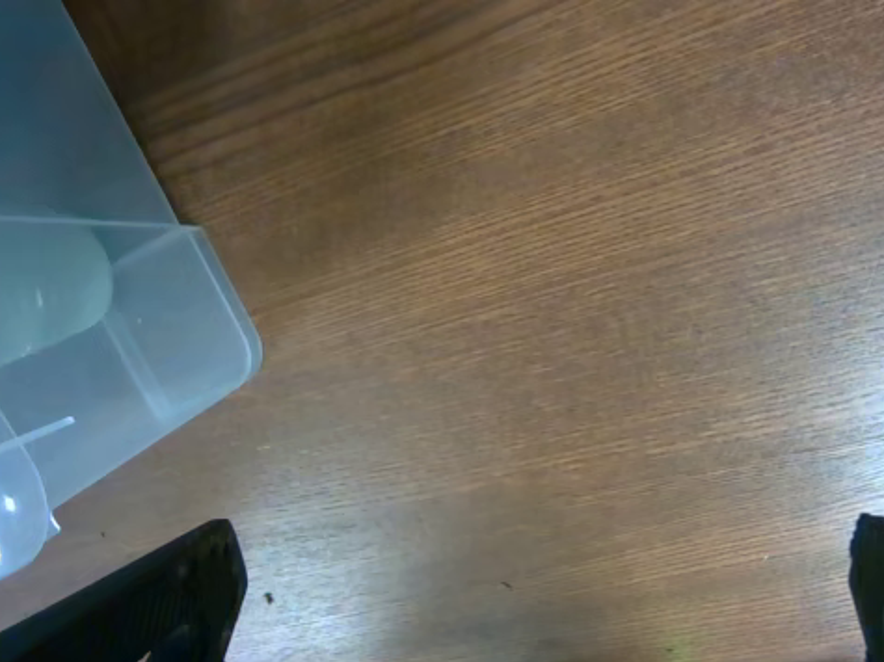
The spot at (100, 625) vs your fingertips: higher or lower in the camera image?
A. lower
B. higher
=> A
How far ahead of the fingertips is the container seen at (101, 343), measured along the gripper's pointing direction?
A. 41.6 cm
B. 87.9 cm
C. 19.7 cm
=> C
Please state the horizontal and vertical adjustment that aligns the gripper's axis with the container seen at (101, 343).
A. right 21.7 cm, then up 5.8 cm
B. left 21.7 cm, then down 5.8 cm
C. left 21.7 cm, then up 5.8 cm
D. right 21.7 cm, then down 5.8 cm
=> B
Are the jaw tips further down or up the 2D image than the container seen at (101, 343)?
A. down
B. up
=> A
